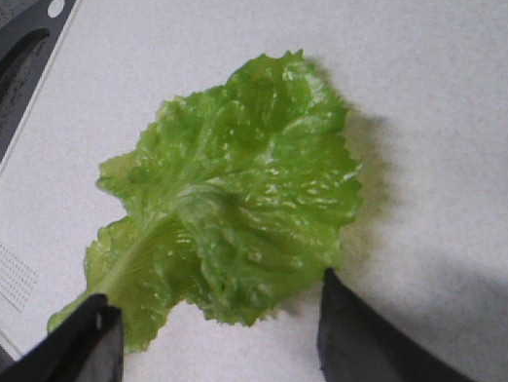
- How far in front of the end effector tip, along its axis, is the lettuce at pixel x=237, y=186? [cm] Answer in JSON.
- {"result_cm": 7.1}
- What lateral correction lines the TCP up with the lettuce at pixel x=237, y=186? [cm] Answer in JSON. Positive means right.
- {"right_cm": 0.8}
